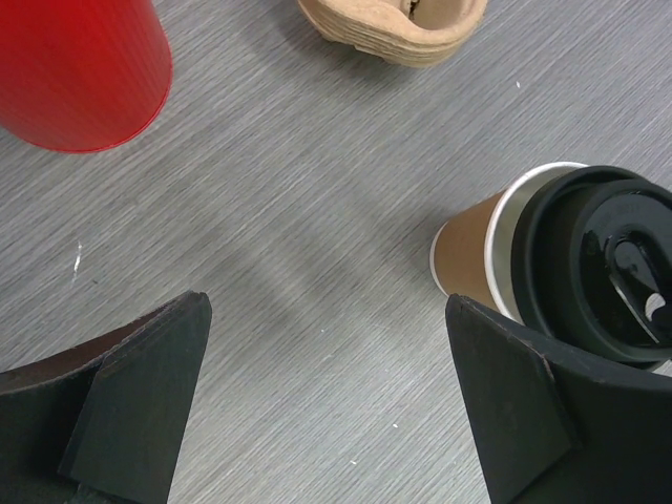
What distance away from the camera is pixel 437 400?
0.271m

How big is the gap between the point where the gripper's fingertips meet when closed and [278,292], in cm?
10.9

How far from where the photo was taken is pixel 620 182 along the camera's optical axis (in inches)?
6.41

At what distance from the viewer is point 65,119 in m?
0.189

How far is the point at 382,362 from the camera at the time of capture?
26.4 cm

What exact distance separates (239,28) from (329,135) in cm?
8.5

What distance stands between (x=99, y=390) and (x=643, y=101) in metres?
0.392

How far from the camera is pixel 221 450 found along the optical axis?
24.3 centimetres

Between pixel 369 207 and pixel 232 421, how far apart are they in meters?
0.156

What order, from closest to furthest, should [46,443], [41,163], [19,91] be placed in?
[46,443] < [19,91] < [41,163]

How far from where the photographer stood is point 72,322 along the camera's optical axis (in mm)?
229

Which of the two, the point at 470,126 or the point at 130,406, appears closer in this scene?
the point at 130,406

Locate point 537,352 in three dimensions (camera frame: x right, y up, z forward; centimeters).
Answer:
(4.4, -2.2, 9.0)

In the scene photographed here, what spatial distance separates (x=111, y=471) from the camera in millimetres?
85

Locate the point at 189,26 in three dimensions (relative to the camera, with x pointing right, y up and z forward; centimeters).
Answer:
(-9.0, 13.8, 24.8)

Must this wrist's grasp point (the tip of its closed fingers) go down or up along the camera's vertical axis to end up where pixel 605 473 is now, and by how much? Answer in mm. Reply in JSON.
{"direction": "down", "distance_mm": 18}

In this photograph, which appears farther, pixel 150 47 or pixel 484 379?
pixel 150 47

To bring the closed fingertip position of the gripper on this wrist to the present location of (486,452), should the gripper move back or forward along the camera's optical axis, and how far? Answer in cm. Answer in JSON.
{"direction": "back", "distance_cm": 3.5}

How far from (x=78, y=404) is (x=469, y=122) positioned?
27.7 cm

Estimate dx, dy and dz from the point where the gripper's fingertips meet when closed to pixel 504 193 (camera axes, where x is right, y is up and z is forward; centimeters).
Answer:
(7.8, 4.5, 3.5)

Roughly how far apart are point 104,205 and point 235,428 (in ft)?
0.497

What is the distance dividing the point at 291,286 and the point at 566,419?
0.193 metres

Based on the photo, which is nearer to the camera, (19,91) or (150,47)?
(19,91)

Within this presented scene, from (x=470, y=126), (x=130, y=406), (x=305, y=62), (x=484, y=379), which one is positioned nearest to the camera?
(x=130, y=406)

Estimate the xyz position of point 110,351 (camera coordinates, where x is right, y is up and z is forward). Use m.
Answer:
(-0.050, -0.022, 0.091)

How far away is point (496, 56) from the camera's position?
28.9 centimetres

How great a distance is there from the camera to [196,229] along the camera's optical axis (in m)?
0.245
